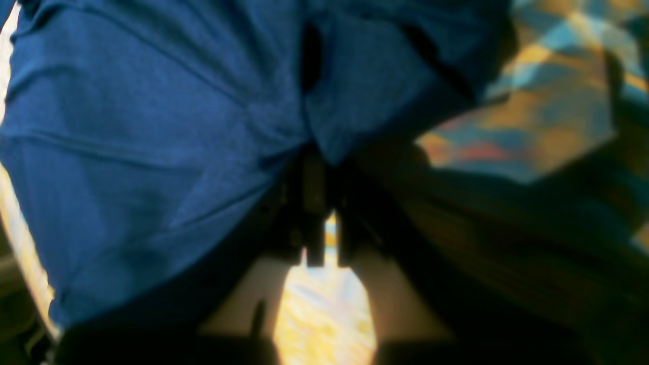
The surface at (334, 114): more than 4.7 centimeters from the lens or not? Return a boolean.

True

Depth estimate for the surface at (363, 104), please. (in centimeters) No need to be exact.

10 centimeters.

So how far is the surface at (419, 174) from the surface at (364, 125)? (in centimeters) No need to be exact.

3 centimeters.

